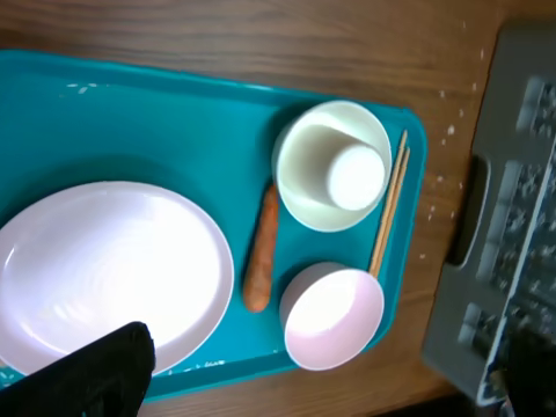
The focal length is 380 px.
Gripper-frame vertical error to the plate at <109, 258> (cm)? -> 10.3 cm down
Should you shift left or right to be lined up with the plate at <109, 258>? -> left
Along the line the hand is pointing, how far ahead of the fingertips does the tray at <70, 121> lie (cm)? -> 20.7 cm
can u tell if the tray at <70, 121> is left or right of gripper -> left
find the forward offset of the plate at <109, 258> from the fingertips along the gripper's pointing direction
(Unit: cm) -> 19.2 cm
